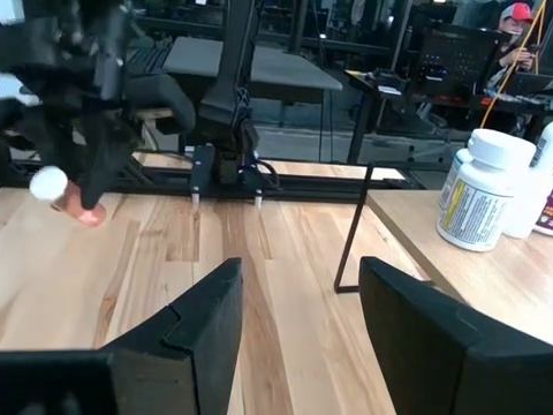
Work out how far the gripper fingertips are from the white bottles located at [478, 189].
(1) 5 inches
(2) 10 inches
(2)
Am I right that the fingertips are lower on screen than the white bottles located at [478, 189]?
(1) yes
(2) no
(1)
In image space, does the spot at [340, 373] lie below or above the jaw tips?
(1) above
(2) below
(2)
